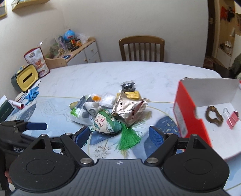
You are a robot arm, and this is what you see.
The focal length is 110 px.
distance from camera to the red box at (194, 120) ... 18.1cm
the painted-face charm at (106, 124) depth (from camera) ... 27.6cm
measured depth of point (101, 68) ... 58.4cm
point (51, 37) distance from lens ... 83.3cm
line length the red box at (194, 120) to the painted-face charm at (106, 124) ... 20.3cm
point (141, 43) distance from lens ... 101.8cm
distance from camera to point (61, 43) ... 97.5cm
point (171, 69) z-depth ... 48.0cm
